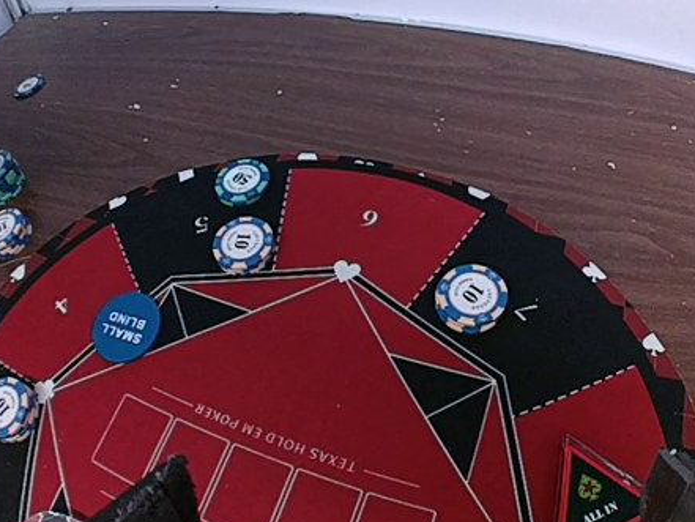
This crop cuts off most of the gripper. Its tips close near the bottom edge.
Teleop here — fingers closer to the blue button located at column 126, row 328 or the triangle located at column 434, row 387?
The triangle

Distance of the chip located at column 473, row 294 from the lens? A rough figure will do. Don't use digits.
Thirty centimetres

